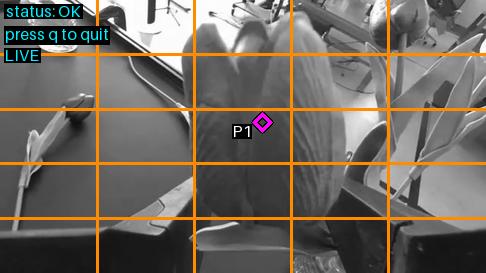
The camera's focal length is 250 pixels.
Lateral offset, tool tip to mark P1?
left 0.7 centimetres

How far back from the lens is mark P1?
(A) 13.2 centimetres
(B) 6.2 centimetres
(B) 6.2 centimetres

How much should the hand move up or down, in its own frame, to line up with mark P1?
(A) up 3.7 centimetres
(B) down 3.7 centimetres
(A) up 3.7 centimetres

